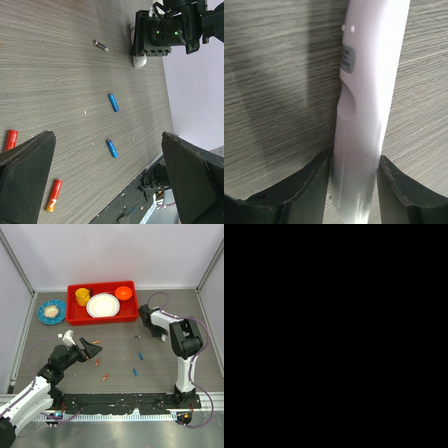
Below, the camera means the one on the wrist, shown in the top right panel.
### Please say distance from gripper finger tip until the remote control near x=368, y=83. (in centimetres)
About 6 cm from the remote control near x=368, y=83.

